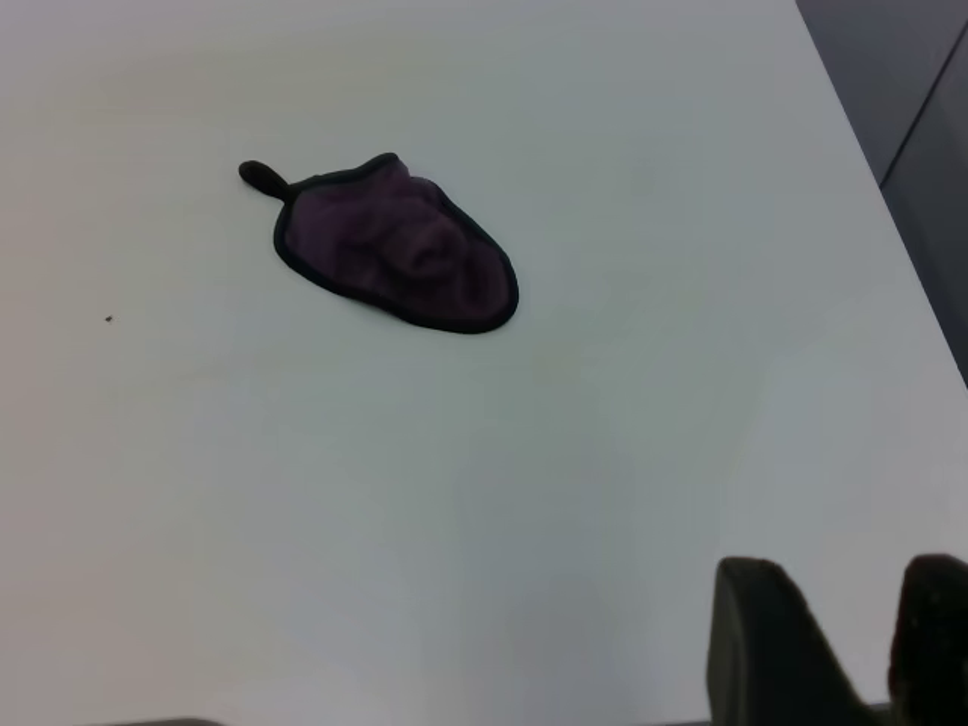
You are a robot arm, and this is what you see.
Along the camera's viewing axis, the rag @ (397,250) is 58.8 centimeters out.
A ruler laid along the rag @ (397,250) would read about 21.5 centimeters.
